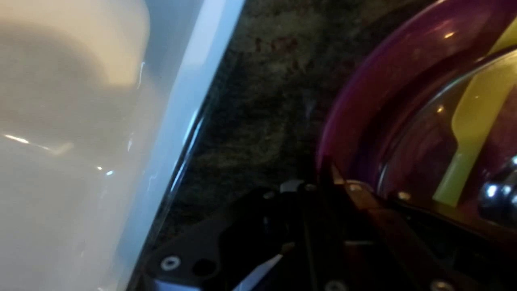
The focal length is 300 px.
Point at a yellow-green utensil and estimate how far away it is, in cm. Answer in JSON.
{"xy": [472, 121], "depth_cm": 14.0}
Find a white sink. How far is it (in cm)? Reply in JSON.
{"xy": [72, 182], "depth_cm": 39.7}
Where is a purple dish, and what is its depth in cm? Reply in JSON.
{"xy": [364, 97], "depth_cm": 15.0}
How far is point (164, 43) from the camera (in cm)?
33.3
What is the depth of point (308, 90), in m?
0.159
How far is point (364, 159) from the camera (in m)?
0.155
